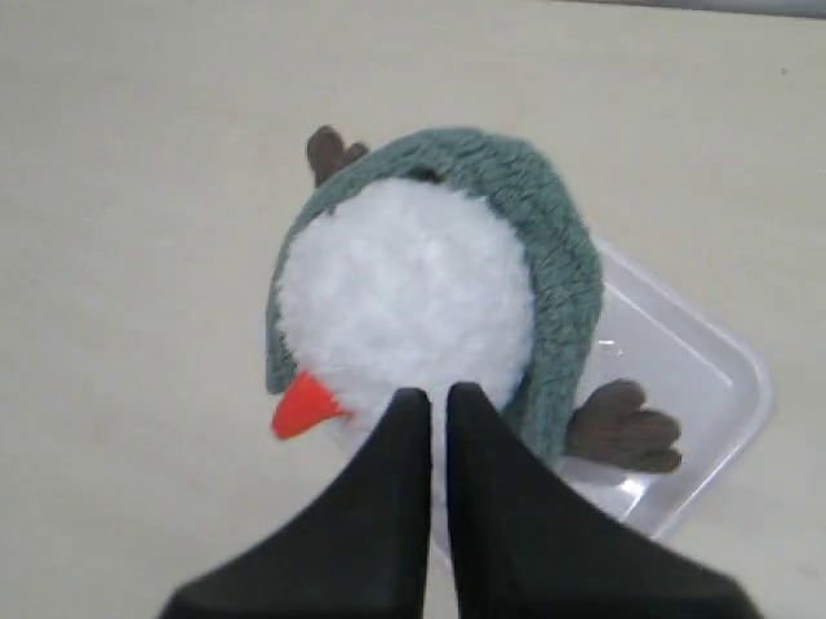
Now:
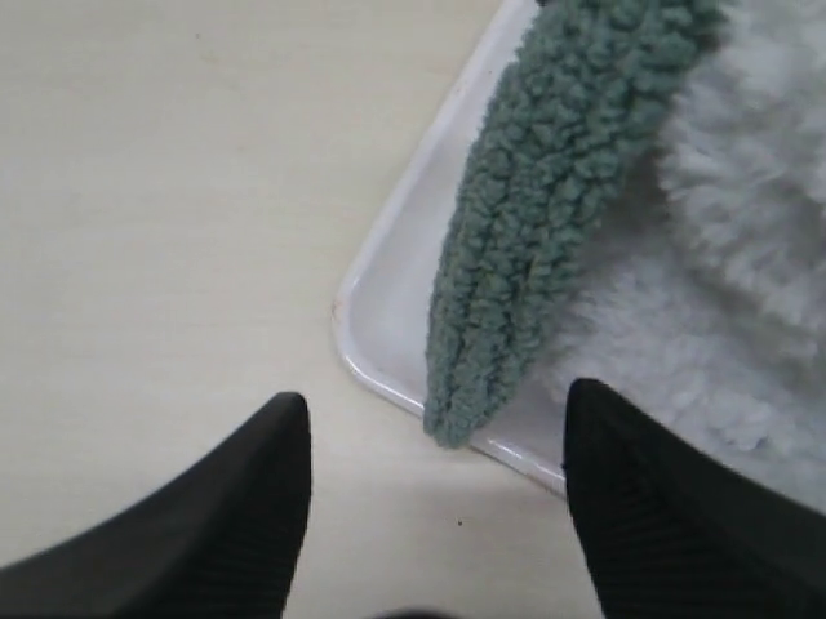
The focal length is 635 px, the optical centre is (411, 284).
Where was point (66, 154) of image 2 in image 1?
[164, 182]
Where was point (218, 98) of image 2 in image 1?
[252, 168]
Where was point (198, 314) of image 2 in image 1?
[200, 292]
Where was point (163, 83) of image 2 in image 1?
[226, 151]
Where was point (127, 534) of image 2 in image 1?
on the gripper
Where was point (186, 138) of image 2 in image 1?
[227, 188]
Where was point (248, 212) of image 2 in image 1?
[244, 241]
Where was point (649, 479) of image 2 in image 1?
on the gripper
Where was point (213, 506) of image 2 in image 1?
on the gripper
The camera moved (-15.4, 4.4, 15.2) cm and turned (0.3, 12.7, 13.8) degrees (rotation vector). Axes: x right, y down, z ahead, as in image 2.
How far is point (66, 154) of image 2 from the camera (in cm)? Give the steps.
Same point in image 1: (164, 182)
Lens distortion: small
With the camera's turn undone = (164, 182) rotated by (-0.3, -12.7, -13.8) degrees = (-35, 261)
Disparity in y = 261 - 154 = 107 px
Pixels from centre = 261 - 284 = -23 px
Depth = (focal length * move down - pixels from centre * move ahead) / disparity = (635 * 4.4 - (-23) * 15.2) / 107 = (2794 - (-349.6)) / 107 = 3143.6 / 107 = 29.4 cm
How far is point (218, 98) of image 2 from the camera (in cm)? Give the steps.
Same point in image 1: (252, 168)
Lens distortion: small
With the camera's turn undone = (252, 168) rotated by (-0.3, -12.7, -13.8) degrees = (67, 224)
Disparity in x = 67 - 218 = -151 px
Pixels from centre = 67 - 411 = -344 px
Depth = (focal length * move right - pixels from centre * move ahead) / disparity = (635 * (-15.4) - (-344) * 15.2) / (-151) = (-9779 - (-5228.8)) / (-151) = -4550.2 / (-151) = 30.1 cm
